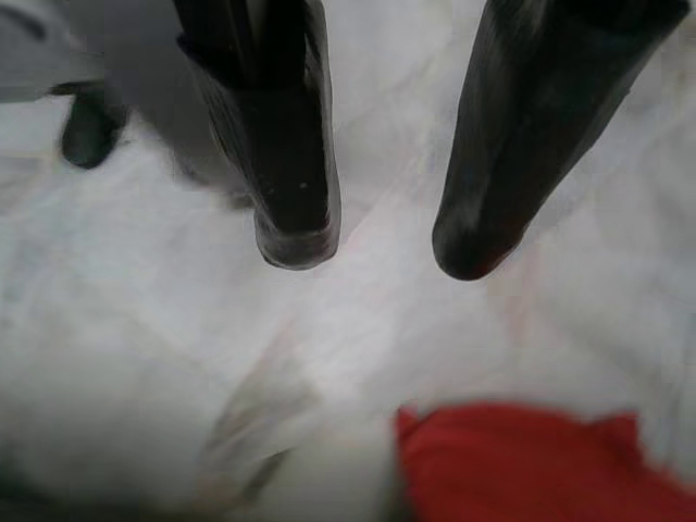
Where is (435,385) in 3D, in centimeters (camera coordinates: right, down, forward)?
(12.5, 17.7, 63.7)

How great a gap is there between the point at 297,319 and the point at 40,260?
14.47 inches

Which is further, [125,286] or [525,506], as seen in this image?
[125,286]

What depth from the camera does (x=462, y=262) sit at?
8.7 centimetres

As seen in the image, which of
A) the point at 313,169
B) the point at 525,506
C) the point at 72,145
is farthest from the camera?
the point at 72,145

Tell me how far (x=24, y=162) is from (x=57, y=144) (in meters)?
0.051

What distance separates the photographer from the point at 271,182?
63 mm

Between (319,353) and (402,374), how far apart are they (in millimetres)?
128

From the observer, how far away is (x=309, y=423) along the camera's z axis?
627 mm

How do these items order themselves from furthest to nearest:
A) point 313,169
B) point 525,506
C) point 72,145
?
1. point 72,145
2. point 525,506
3. point 313,169

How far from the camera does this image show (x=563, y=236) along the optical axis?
65.3 cm

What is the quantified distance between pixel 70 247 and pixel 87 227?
0.037 metres

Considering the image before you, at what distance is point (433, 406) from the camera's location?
0.638m

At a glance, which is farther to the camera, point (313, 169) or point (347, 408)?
point (347, 408)

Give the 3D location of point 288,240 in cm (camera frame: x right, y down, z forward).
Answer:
(-1.2, -0.5, 8.0)

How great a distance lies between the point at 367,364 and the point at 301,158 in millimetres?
591

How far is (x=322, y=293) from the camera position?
621 mm

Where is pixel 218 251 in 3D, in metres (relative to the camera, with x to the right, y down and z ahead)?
(-0.191, -0.022, 0.607)

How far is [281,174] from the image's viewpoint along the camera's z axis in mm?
62

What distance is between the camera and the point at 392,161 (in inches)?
24.49

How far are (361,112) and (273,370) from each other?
15.57 inches

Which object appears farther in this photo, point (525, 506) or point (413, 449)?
point (413, 449)

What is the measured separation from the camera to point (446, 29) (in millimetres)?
627
